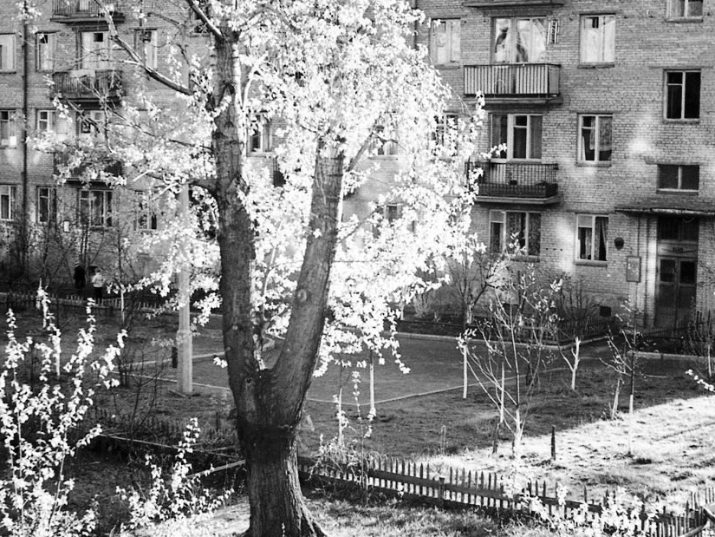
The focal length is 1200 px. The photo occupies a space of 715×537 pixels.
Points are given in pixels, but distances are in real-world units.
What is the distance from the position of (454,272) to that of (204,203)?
15.7 meters

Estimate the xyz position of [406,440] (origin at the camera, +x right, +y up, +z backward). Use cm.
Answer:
(82, -283, -1983)

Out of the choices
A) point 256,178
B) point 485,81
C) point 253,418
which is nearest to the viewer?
point 253,418

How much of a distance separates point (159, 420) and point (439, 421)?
16.2ft

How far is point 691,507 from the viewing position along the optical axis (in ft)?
48.7

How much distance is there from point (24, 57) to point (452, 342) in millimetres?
23001

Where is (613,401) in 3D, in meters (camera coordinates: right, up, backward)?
(4.82, -2.50, -22.71)

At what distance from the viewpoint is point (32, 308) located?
37.1 m

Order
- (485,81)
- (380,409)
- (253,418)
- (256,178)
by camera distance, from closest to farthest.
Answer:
(253,418) < (256,178) < (380,409) < (485,81)

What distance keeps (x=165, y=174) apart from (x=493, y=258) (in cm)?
1987

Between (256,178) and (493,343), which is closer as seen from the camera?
(256,178)

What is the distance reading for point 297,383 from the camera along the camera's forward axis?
47.2ft

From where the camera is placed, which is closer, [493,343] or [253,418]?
[253,418]

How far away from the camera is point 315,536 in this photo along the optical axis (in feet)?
47.9

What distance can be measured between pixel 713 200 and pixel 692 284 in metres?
2.32

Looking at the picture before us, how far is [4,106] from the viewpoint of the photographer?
46.2 m

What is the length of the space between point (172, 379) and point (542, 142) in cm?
1436

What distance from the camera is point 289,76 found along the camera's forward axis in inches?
639

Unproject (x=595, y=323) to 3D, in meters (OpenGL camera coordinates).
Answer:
(6.36, -1.46, -32.09)

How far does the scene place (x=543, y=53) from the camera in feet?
112

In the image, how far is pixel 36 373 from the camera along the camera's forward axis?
2521cm

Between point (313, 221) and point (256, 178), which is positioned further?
point (256, 178)

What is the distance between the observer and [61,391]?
23.2 metres
